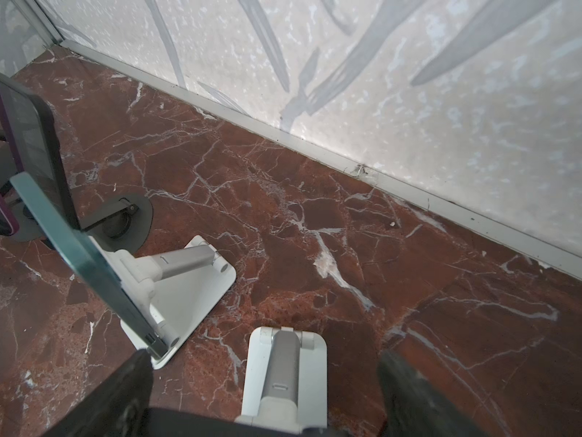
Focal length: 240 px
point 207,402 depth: 7.9 inches.
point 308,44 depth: 9.7 inches.
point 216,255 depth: 9.0 inches.
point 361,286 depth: 9.5 inches.
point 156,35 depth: 13.6 inches.
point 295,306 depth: 9.2 inches.
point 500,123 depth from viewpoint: 8.7 inches.
